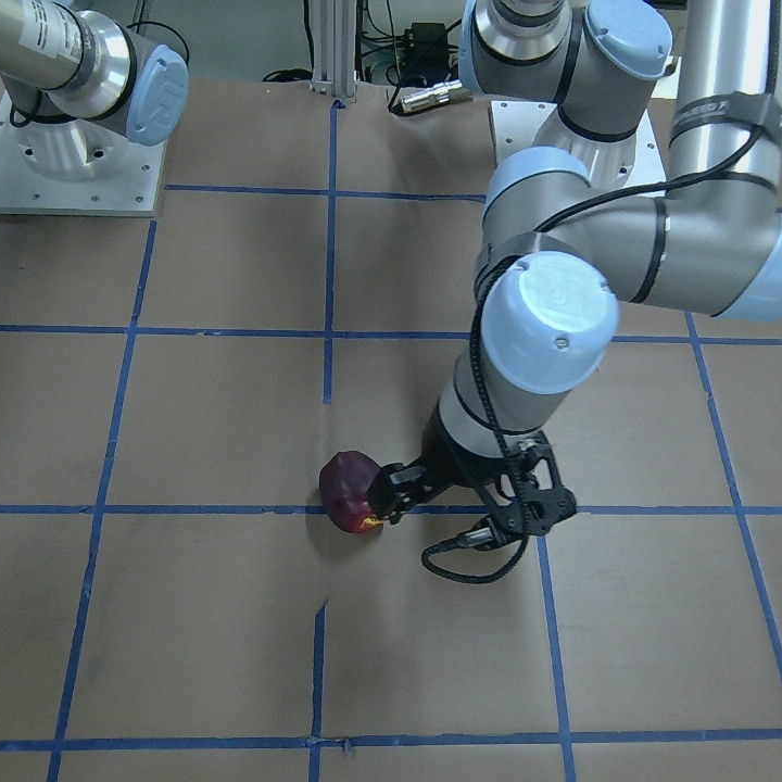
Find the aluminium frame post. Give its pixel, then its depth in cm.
(335, 21), 108.8 cm
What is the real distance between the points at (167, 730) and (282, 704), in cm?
11.2
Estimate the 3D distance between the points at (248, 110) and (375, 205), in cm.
26.8
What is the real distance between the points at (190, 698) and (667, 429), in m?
0.623
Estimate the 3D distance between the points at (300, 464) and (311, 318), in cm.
20.8
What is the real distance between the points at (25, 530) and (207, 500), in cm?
19.7
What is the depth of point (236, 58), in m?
2.282
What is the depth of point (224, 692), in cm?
75.2
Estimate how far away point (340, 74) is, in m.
1.161
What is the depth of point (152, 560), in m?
0.816
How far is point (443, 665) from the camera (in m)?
0.773
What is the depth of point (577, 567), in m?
0.832
